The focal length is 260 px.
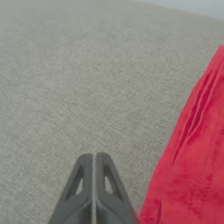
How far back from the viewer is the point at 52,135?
7.88 inches

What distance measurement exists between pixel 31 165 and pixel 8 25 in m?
0.214

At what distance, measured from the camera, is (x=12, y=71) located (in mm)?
261

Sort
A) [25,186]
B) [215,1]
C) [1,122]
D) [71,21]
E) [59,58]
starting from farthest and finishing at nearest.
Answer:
[215,1] > [71,21] > [59,58] > [1,122] > [25,186]

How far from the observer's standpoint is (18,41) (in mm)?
299

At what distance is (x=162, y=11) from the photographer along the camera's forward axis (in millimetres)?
325

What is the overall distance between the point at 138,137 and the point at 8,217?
107 mm

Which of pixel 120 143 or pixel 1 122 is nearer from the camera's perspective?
pixel 120 143

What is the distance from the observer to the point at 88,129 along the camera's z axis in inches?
7.85

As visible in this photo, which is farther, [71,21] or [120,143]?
[71,21]

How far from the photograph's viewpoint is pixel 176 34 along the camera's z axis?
0.283 m

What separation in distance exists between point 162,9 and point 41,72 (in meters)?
0.172

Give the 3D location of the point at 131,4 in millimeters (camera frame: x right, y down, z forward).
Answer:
(23, -132, 346)

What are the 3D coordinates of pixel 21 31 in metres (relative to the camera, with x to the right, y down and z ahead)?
(-0.106, -0.094, 0.314)

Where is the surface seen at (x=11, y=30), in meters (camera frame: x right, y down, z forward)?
(-0.120, -0.096, 0.319)

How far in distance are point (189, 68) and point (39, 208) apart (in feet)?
0.571

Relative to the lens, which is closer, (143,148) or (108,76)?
(143,148)

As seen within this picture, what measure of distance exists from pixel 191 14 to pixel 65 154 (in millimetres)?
231

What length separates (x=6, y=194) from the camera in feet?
0.563

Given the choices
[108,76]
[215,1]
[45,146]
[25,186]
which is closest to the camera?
[25,186]

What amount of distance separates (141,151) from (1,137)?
11.5 centimetres

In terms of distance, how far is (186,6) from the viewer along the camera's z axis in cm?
49.9

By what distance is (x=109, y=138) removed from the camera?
0.192 m
